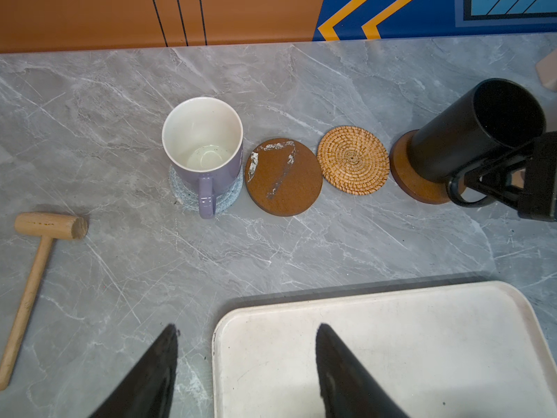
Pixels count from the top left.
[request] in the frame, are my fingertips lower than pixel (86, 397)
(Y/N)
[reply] N
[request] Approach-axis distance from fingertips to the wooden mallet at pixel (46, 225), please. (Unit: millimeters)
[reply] 178 mm
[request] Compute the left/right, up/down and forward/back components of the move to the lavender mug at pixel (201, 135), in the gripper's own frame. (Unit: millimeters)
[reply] 64 mm left, 24 mm up, 257 mm forward
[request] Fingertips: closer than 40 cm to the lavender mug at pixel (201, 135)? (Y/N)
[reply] Y
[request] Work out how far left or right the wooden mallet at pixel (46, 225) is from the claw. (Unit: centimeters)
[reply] 24 cm left
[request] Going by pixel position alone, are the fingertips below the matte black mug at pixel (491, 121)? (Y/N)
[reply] Y
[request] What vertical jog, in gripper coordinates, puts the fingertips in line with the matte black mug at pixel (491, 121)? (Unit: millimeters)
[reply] 44 mm up
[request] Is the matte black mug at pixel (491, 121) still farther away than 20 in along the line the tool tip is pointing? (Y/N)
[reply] N
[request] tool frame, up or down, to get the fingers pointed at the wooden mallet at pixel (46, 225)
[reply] down
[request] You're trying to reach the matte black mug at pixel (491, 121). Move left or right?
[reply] right
